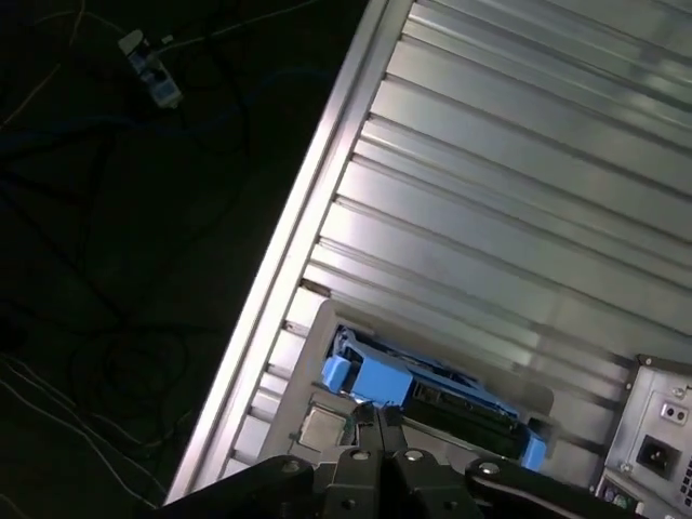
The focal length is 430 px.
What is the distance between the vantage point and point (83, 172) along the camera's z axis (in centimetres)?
118.8

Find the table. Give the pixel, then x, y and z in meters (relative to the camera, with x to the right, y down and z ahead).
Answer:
(520, 196), at (0.156, -0.061, 0.380)

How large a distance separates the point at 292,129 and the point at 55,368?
94.4 centimetres

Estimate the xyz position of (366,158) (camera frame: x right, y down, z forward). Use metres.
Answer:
(0.018, -0.094, 0.379)

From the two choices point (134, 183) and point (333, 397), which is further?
point (134, 183)

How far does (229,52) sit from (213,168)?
341 mm

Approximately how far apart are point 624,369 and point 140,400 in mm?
1187

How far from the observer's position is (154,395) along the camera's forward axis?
1.184 m

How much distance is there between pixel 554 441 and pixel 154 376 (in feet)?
3.669

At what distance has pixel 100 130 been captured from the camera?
1.188 metres

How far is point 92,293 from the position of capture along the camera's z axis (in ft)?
3.884

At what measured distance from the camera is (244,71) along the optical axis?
122.1cm

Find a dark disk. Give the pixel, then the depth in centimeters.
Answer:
(461, 408), 21.7 centimeters

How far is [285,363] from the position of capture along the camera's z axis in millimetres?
367

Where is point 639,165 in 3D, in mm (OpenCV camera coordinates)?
(266, -90, 383)

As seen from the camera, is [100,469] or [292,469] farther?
[100,469]

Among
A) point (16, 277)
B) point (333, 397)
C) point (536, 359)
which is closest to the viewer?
point (333, 397)

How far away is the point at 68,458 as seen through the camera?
1.180 metres

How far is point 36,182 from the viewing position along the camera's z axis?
1059mm
